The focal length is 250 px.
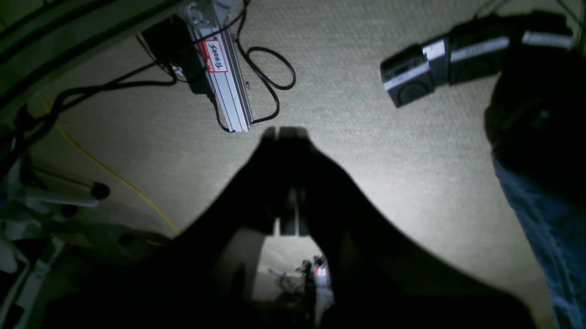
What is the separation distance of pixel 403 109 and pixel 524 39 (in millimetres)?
281

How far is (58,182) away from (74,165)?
232mm

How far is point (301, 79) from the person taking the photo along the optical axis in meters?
0.69

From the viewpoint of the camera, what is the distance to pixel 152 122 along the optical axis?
0.89m

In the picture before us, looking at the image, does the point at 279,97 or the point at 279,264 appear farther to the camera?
the point at 279,264

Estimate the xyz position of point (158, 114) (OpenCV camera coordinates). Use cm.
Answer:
(-46.8, -17.6, 86.5)

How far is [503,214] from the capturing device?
36.52 inches

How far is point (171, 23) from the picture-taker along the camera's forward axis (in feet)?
1.73

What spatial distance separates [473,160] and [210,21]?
0.84 metres

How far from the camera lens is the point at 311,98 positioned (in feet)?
2.36

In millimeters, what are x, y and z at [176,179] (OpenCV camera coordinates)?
(-506, 63, 1085)

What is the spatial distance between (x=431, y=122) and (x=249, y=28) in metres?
0.56

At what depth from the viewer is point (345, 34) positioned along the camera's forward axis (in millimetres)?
594

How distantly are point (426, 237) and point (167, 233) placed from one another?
135.0 cm

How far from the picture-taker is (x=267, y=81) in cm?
70.3

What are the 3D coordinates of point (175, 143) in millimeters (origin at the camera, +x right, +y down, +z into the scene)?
(-445, -81, 943)

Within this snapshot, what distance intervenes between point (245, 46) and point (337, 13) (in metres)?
0.24

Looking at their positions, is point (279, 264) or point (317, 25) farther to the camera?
point (279, 264)

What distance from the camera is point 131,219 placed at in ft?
4.52

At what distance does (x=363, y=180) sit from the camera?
0.91m

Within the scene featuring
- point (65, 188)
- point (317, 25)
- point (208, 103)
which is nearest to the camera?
point (317, 25)

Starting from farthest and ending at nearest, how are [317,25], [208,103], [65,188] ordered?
[65,188]
[208,103]
[317,25]

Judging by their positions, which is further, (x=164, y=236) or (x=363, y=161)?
(x=164, y=236)
